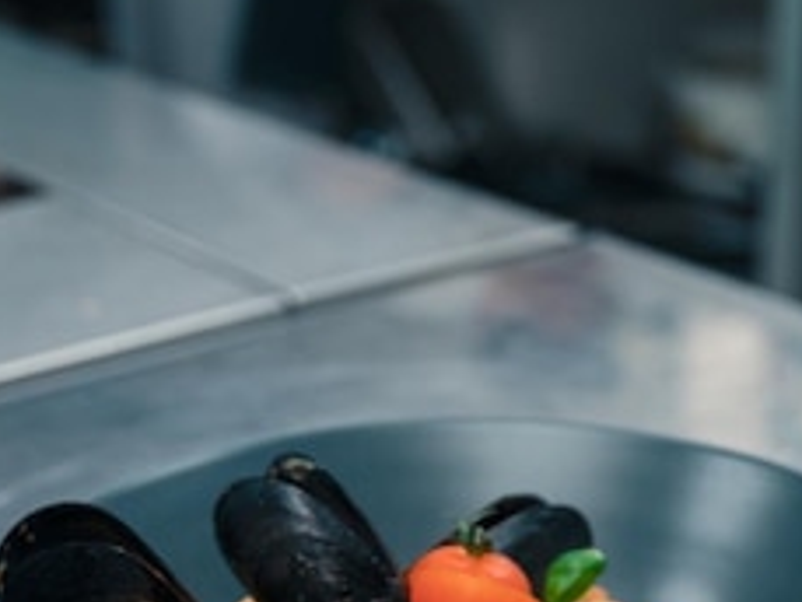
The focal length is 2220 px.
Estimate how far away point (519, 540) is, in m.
0.83
